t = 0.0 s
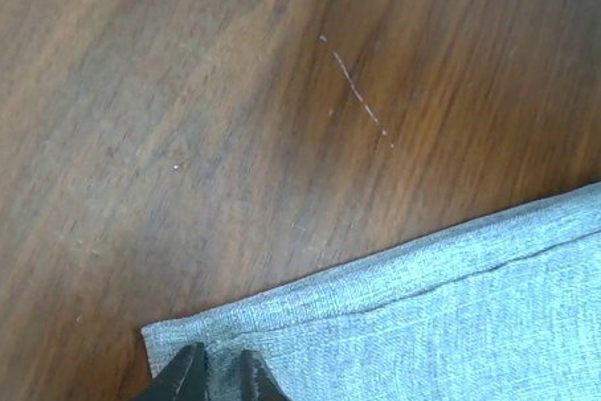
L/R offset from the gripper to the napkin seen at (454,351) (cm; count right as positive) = +7.8
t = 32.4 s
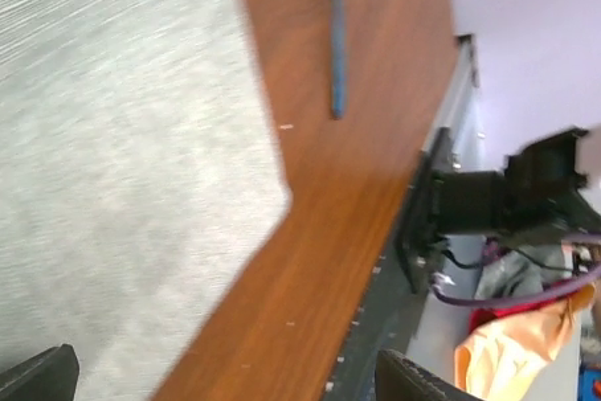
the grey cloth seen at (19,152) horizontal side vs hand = left
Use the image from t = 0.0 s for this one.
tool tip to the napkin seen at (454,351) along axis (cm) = 1.6
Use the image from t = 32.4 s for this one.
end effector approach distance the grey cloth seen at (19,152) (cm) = 4.5
